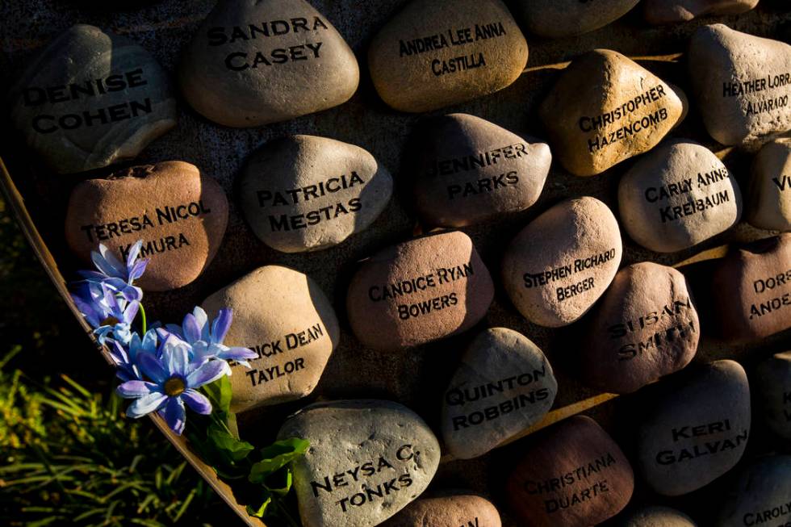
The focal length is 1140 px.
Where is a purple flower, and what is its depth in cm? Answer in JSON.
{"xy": [171, 385], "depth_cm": 79.4}
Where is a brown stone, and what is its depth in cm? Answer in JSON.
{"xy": [151, 219], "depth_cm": 82.4}
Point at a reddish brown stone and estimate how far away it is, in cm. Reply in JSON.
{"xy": [419, 291], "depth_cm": 90.4}
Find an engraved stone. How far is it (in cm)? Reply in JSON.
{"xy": [92, 100], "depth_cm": 79.5}
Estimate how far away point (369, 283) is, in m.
0.90
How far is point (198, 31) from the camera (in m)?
0.82
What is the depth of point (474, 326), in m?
0.96
